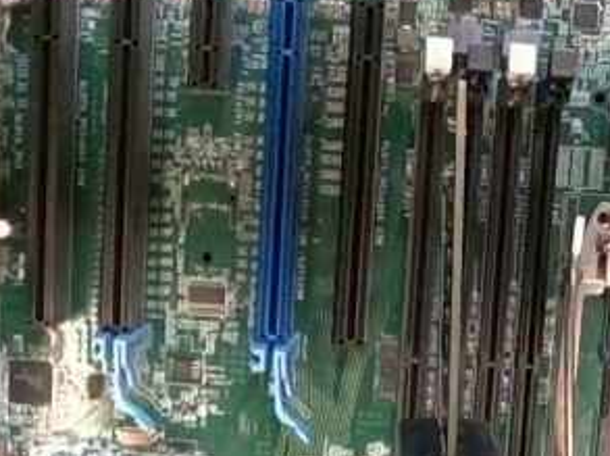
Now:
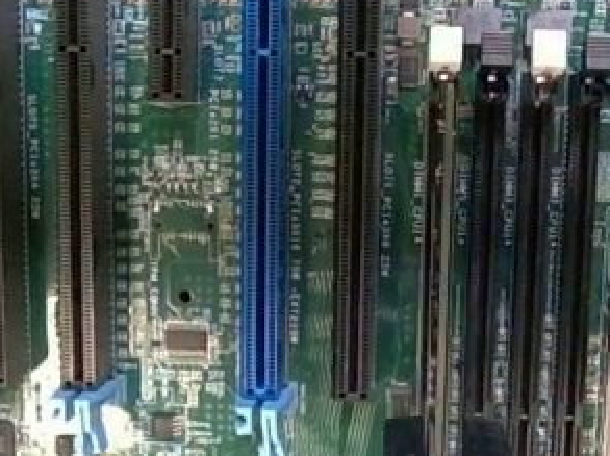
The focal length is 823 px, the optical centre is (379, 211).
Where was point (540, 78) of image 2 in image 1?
[513, 83]
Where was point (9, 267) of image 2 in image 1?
[58, 226]
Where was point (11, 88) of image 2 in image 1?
[69, 74]
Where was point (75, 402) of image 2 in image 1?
[114, 342]
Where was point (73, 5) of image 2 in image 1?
[129, 6]
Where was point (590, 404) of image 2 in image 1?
[546, 357]
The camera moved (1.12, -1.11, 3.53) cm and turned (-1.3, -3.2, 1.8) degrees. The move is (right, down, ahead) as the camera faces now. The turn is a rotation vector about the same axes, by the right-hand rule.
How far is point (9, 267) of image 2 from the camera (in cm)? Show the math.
Match in image 1: (58, 226)
Lens distortion: small
Corrected for the turn = (58, 226) rotated by (1.3, 3.2, -1.8) degrees = (110, 216)
Disparity in x = 110 − 9 = 101 px
Pixels from centre = 110 − 379 = -269 px
Depth = (focal length × move right − pixels from centre × move ahead) ÷ disparity = (823 × 1.12 − (-269) × 3.53) ÷ 101 = (921.76 − (-949.57)) ÷ 101 = 1871.33 ÷ 101 = 18.5 cm
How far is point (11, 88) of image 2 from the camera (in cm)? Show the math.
Match in image 1: (69, 74)
Lens distortion: small
Corrected for the turn = (69, 74) rotated by (1.3, 3.2, -1.8) degrees = (115, 67)
Disparity in x = 115 − 11 = 104 px
Pixels from centre = 115 − 379 = -264 px
Depth = (focal length × move right − pixels from centre × move ahead) ÷ disparity = (823 × 1.12 − (-264) × 3.53) ÷ 104 = (921.76 − (-931.92)) ÷ 104 = 1853.68 ÷ 104 = 17.8 cm
